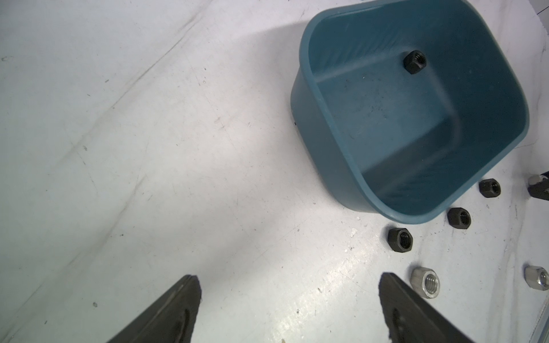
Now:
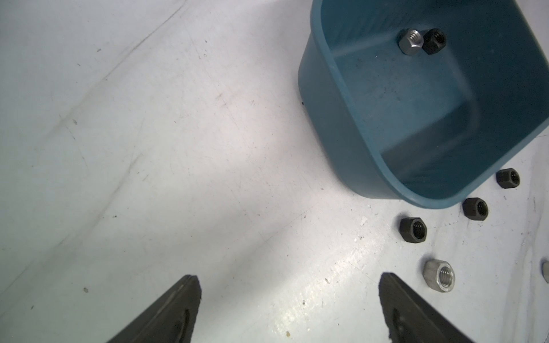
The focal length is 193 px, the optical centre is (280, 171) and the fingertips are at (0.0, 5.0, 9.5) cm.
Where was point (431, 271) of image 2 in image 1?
[417, 278]
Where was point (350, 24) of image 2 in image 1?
[338, 50]
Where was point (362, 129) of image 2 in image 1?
[345, 153]
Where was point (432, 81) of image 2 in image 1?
[417, 99]
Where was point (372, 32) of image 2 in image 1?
[359, 55]
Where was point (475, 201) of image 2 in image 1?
[458, 211]
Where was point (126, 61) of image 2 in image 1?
[132, 89]
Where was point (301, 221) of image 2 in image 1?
[295, 235]
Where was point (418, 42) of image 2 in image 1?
[402, 62]
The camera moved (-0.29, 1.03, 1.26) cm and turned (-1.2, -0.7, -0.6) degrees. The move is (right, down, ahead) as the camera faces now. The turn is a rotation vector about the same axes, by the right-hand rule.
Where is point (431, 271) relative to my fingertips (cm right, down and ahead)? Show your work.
Match in image 1: (417, 278)
Lens distortion: small
Corrected for the turn = (417, 278) rotated by (1.2, 0.7, 0.6) degrees = (418, 275)
Parallax in x = 418 − 431 = -13 px
Pixels from centre = 418 − 280 = 138 px
Depth = (focal length × move right − pixels from centre × move ahead) ÷ parallax = (193 × (-0.29) − 138 × 1.26) ÷ (-13) = (-55.97 − 173.88) ÷ (-13) = -229.85 ÷ (-13) = 17.7 cm
Right of the camera ≈ 13.9 cm
Down from the camera ≈ 8.6 cm
From the fingertips = (right, down, depth) − fingertips = (13.9, 8.6, 17.7) − (0.0, 5.0, 9.5) = (13.9, 3.6, 8.2) cm
Between the fingers? no
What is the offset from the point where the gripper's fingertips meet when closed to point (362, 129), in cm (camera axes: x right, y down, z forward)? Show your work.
Match in image 1: (345, 153)
Lens distortion: small
Corrected for the turn = (345, 153) rotated by (1.2, 0.7, 0.6) degrees = (348, 150)
Parallax in y = 150 − 129 = 21 px
Pixels from centre = 150 − 171 = -21 px
Depth = (focal length × move down − pixels from centre × move ahead) ÷ parallax = (193 × 1.03 − (-21) × 1.26) ÷ 21 = (198.79 − (-26.46)) ÷ 21 = 225.25 ÷ 21 = 10.7 cm
Right of the camera = (x − centre x) × depth ÷ focal length = (362 − 280) × 10.7 ÷ 193 = 4.5 cm
Down from the camera = (y − centre y) × depth ÷ focal length = (129 − 171) × 10.7 ÷ 193 = -2.3 cm
From the fingertips = (right, down, depth) − fingertips = (4.5, -2.3, 10.7) − (0.0, 5.0, 9.5) = (4.5, -7.3, 1.2) cm
Between the fingers? no
